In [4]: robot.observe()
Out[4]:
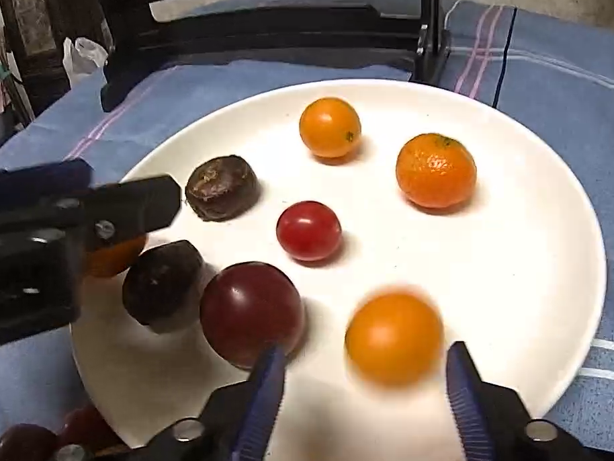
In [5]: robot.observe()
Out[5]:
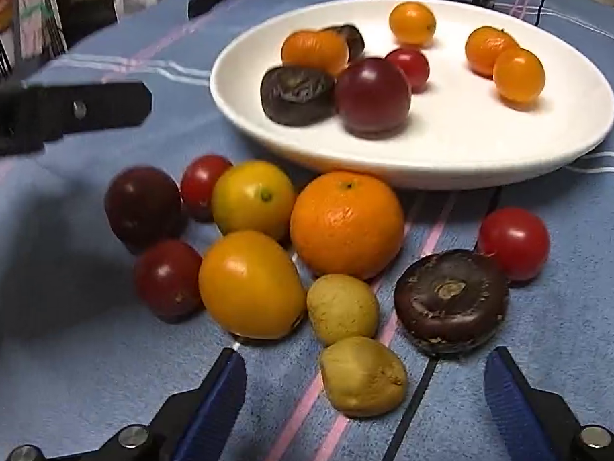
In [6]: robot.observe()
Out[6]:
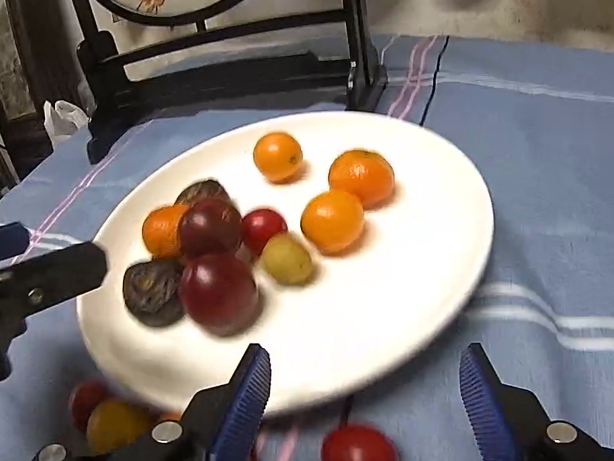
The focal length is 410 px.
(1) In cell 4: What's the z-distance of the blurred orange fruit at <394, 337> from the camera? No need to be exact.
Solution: ~14 cm.
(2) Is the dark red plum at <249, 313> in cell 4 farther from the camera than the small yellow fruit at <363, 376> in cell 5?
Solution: Yes.
